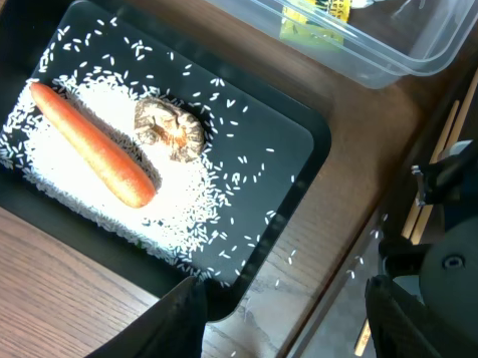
Question: I'd like the real length of the orange carrot, please. No need to be exact.
Answer: Around 5 in

Question: To pick up the orange carrot, how wide is it across? No need to be exact.
Answer: Around 1 in

Question: Tell me the distance between the black tray near <33, 15> and the orange carrot near <120, 172>. No need to be exact.
Answer: Around 6 in

